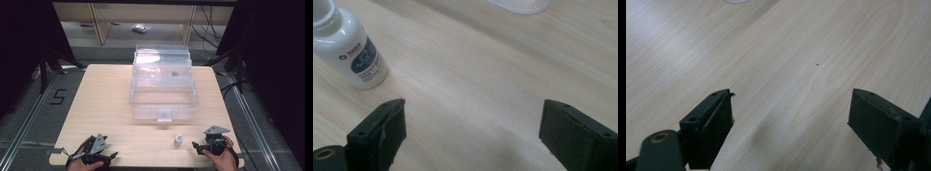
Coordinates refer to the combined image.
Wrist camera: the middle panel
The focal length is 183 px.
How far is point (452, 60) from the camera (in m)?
0.15
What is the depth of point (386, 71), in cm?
14.1
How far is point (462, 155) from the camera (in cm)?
12.2
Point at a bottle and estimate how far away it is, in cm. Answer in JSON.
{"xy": [340, 46], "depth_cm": 9.6}
